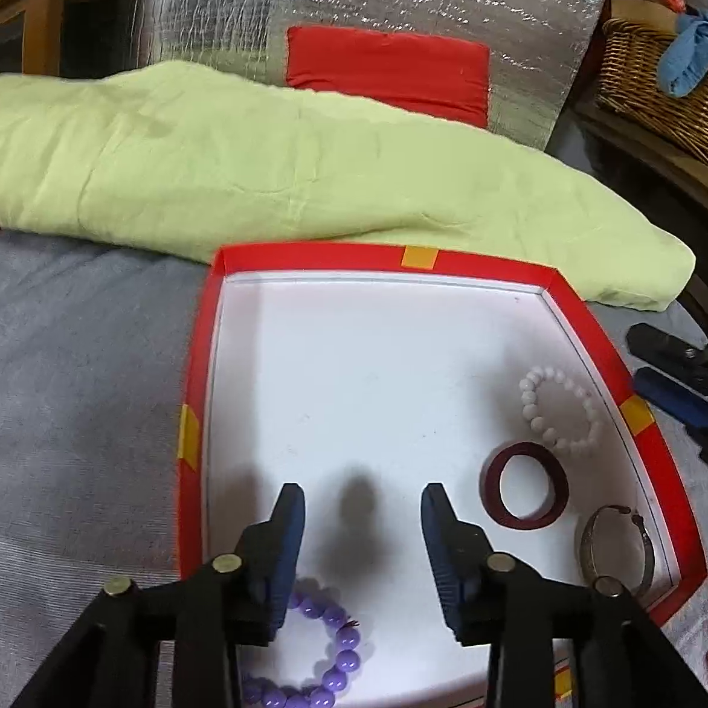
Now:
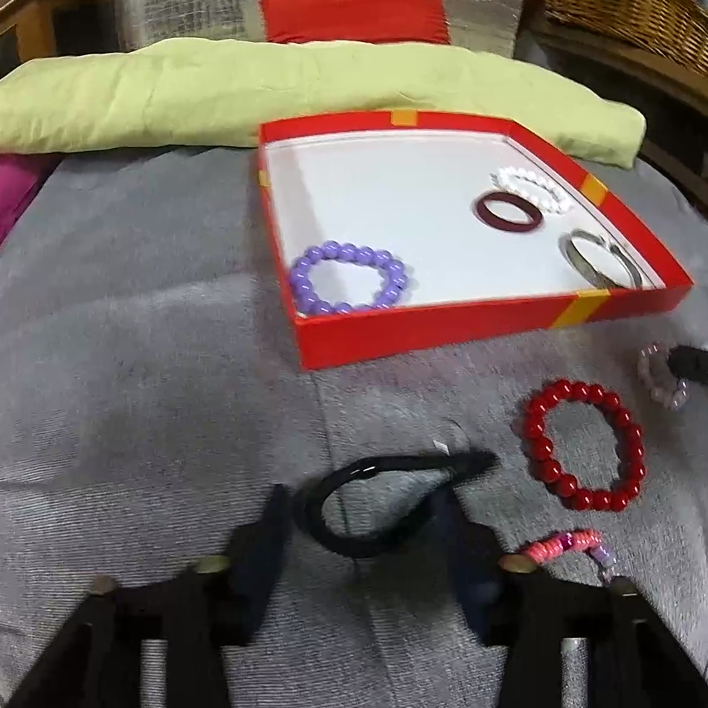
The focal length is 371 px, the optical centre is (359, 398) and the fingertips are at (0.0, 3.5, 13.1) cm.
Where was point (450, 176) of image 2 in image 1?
[462, 367]
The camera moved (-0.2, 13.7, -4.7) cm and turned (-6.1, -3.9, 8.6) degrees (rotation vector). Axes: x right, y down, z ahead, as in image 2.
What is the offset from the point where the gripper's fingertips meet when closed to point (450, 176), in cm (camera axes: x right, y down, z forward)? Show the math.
Match in image 1: (462, 367)
Lens distortion: too large to triangulate
Estimated depth ≈ 24.1 cm
Right of the camera ≈ 6.9 cm
Down from the camera ≈ -16.9 cm
From the fingertips = (right, down, depth) − fingertips = (6.9, -16.9, 24.1) − (0.0, 3.5, 13.1) = (6.9, -20.4, 11.0) cm
Between the fingers? no
